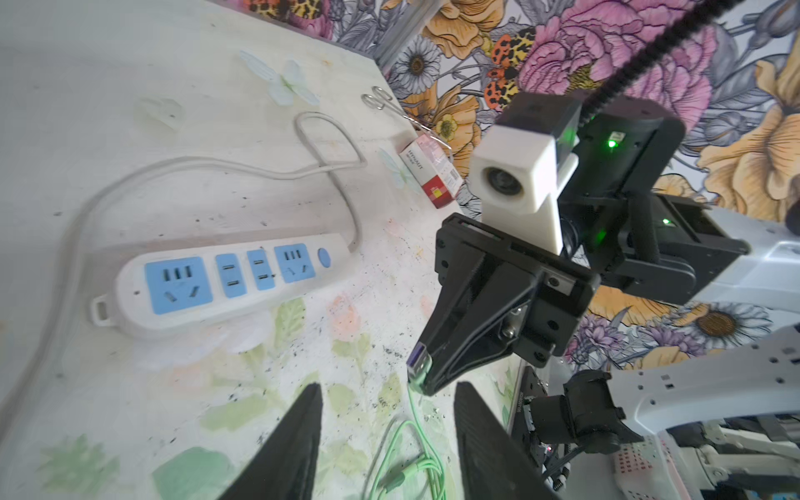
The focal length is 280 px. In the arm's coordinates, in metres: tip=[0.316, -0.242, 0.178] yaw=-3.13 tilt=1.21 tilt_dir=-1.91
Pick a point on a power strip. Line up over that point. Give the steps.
Power strip: pixel (179, 290)
Spot straight below the gripper: (225, 426)
Gap right in the image ~ -0.060 m
Gap up in the image ~ 0.072 m
Image right, in the arm's axes = (cos(yaw), sin(yaw)) = (cos(-3.13), sin(-3.13)) = (-1.000, -0.012)
Image up, in the arm's axes = (-sin(yaw), cos(yaw)) = (0.012, -1.000)
Move = gap right * image right + gap up * image up = -0.060 * (-1.000, -0.012) + 0.072 * (0.012, -1.000) = (0.061, -0.071) m
Goal = tip + move = (0.316, -0.242) + (0.061, -0.071) = (0.377, -0.313) m
Distance to move = sqrt(0.061**2 + (-0.071)**2) = 0.094 m
Lined up to begin with (within 0.02 m)? 0.094 >= 0.02, so no
